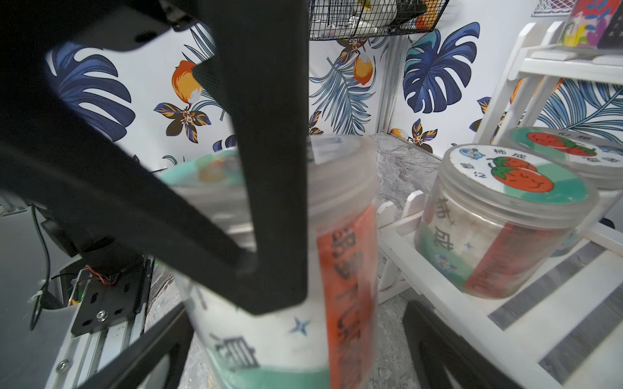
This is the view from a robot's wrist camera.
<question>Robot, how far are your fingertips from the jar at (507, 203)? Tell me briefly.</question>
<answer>My estimate: 13.8cm.</answer>
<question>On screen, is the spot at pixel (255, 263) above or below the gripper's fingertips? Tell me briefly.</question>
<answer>The spot at pixel (255, 263) appears above the gripper's fingertips in the image.</answer>
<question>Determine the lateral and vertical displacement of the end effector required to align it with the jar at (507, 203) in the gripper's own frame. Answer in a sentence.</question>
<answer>It's 12.5cm to the right and 2.2cm up in the gripper's frame.</answer>
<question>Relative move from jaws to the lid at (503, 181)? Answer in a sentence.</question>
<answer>The fingertips need to go 13.3cm to the right, 2.8cm up and 7.0cm forward.</answer>
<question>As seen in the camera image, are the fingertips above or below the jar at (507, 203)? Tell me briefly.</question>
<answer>In the camera image, the fingertips are below the jar at (507, 203).</answer>
